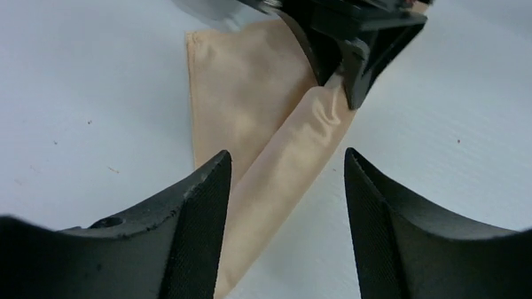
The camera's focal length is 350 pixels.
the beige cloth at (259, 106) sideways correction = left by 2.1 cm
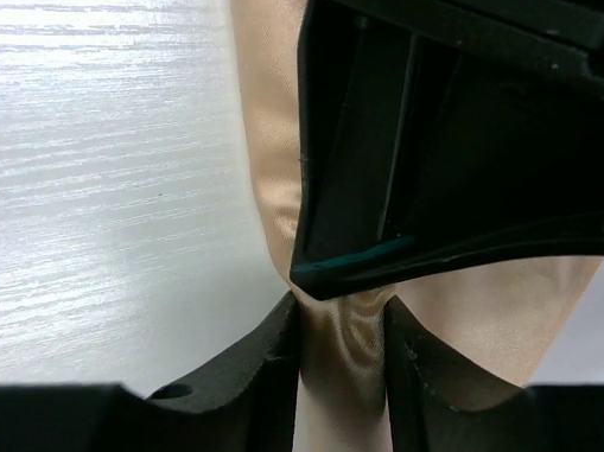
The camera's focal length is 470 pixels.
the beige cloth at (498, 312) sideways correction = right by 6.2 cm
